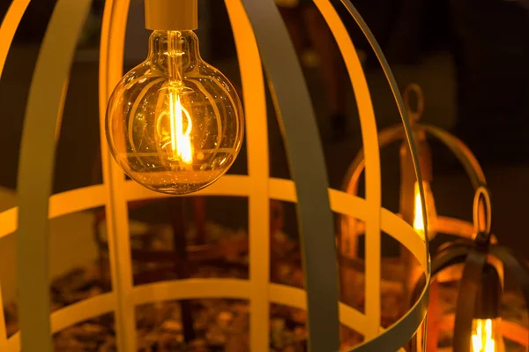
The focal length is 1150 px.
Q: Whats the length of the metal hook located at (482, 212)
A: I make the metal hook located at (482, 212) about 0.08 m.
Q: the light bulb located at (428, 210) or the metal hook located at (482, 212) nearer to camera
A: The metal hook is the nearer one.
